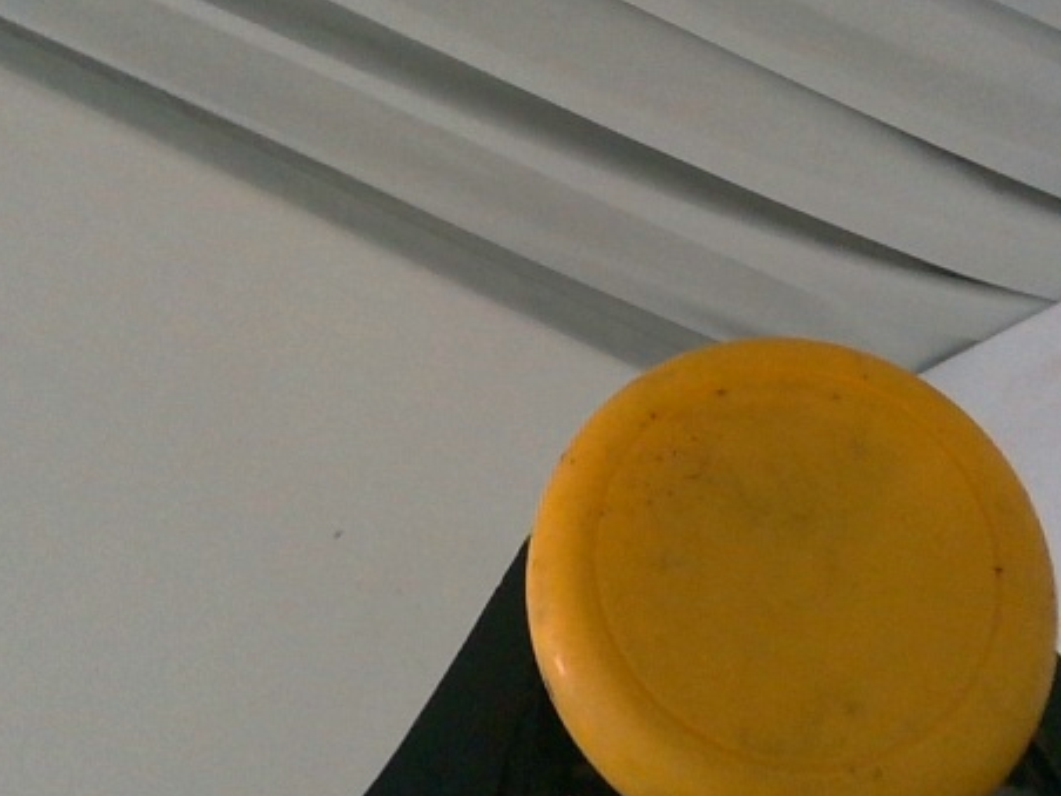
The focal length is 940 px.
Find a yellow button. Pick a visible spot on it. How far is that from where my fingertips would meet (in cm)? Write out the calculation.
Where the fingertips would meet: at (682, 536), depth ~ 10.0 cm
Yellow button: at (792, 597), depth ~ 6.5 cm
Forward = object depth - fingertip depth = 6.5 - 10.0 = -3.5 cm
Right of the fingertips ~ 0.5 cm
Down from the fingertips ~ -0.4 cm
Straight-line distance = sqrt(forward**2 + right**2 + down**2) = sqrt((-3.5)**2 + 0.5**2 + (-0.4)**2) = 3.6 cm
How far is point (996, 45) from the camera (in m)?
0.445
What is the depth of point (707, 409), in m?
0.070
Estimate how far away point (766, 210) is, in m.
0.657
